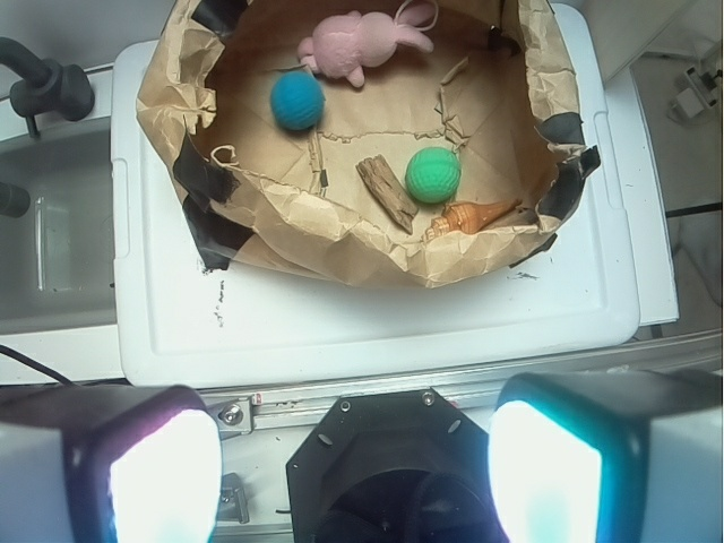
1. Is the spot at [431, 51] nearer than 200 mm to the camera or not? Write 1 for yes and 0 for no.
0
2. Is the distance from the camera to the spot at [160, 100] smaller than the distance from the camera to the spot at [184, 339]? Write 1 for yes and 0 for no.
1
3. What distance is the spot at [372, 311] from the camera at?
Approx. 296 mm
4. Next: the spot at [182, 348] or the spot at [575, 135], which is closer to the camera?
The spot at [575, 135]
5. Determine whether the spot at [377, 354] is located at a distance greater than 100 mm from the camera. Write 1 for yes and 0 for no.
1
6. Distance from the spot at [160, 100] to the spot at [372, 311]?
Approx. 202 mm
